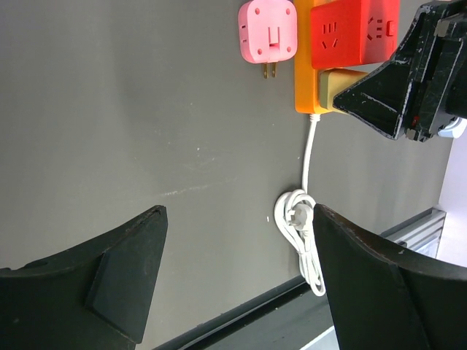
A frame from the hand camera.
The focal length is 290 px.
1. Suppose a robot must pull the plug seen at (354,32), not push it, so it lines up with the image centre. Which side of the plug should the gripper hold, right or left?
Left
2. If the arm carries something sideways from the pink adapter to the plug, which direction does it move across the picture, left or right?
Right
